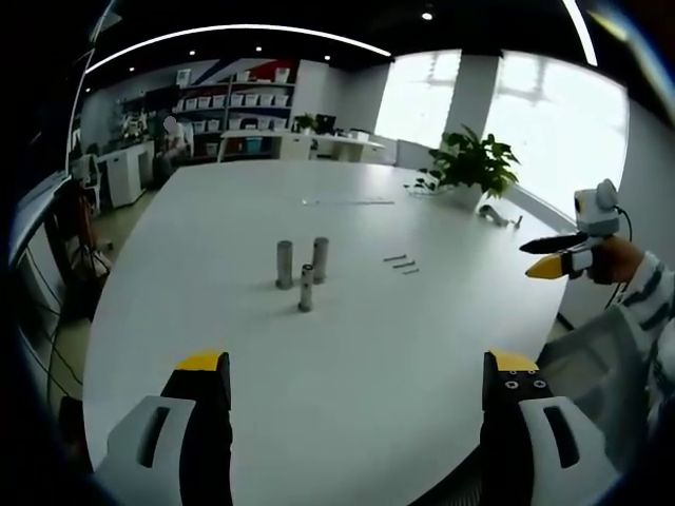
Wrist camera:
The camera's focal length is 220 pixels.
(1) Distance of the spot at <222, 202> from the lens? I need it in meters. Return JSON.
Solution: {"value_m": 0.478}
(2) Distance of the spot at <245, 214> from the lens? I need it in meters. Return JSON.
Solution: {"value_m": 0.447}
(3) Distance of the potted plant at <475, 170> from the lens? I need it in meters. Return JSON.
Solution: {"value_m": 0.765}
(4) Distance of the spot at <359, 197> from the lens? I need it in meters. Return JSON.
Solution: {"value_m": 0.663}
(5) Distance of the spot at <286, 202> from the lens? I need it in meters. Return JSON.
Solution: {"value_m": 0.535}
